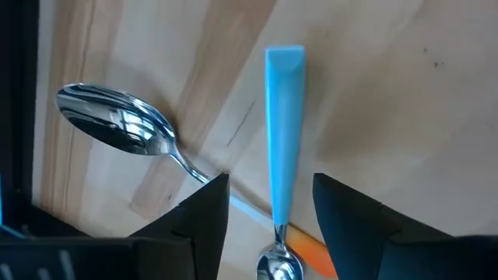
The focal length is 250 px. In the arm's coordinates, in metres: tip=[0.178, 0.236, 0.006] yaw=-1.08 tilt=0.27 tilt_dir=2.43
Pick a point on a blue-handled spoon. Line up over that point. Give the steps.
Blue-handled spoon: at (282, 140)
Spot straight below the gripper: (276, 179)
Error right in the image ≈ 0.002 m
Error up in the image ≈ 0.021 m
Image right, in the arm's axes = (cos(yaw), sin(yaw)) = (cos(-1.08), sin(-1.08)) = (0.471, -0.882)
Image up, in the arm's axes = (-sin(yaw), cos(yaw)) = (0.882, 0.471)
Move = error right × image right + error up × image up = 0.002 × (0.471, -0.882) + 0.021 × (0.882, 0.471) = (0.019, 0.008) m
New position = tip + move = (0.178, 0.236) + (0.019, 0.008) = (0.197, 0.244) m
Length of the move = √(0.019² + 0.008²) = 0.021 m
Lined up to begin with (within 0.02 m)? 0.021 ≥ 0.02, so no
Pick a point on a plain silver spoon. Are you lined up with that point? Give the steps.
Plain silver spoon: at (117, 124)
Spot straight below the gripper: (276, 179)
Error right in the image ≈ -0.072 m
Error up in the image ≈ 0.023 m
Image right, in the arm's axes = (cos(yaw), sin(yaw)) = (cos(-1.08), sin(-1.08)) = (0.471, -0.882)
Image up, in the arm's axes = (-sin(yaw), cos(yaw)) = (0.882, 0.471)
Move = error right × image right + error up × image up = -0.072 × (0.471, -0.882) + 0.023 × (0.882, 0.471) = (-0.014, 0.074) m
New position = tip + move = (0.178, 0.236) + (-0.014, 0.074) = (0.164, 0.310) m
Length of the move = √((-0.014)² + 0.074²) = 0.075 m
Lined up (within 0.02 m)? 0.075 ≥ 0.02, so no
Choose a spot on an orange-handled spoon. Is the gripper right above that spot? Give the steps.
Orange-handled spoon: at (316, 255)
Spot straight below the gripper: (276, 179)
Error right in the image ≈ 0.024 m
Error up in the image ≈ -0.053 m
Image right, in the arm's axes = (cos(yaw), sin(yaw)) = (cos(-1.08), sin(-1.08)) = (0.471, -0.882)
Image up, in the arm's axes = (-sin(yaw), cos(yaw)) = (0.882, 0.471)
Move = error right × image right + error up × image up = 0.024 × (0.471, -0.882) + (-0.053) × (0.882, 0.471) = (-0.035, -0.046) m
New position = tip + move = (0.178, 0.236) + (-0.035, -0.046) = (0.143, 0.190) m
Length of the move = √((-0.035)² + (-0.046)²) = 0.058 m
Lined up (within 0.02 m)? 0.058 ≥ 0.02, so no
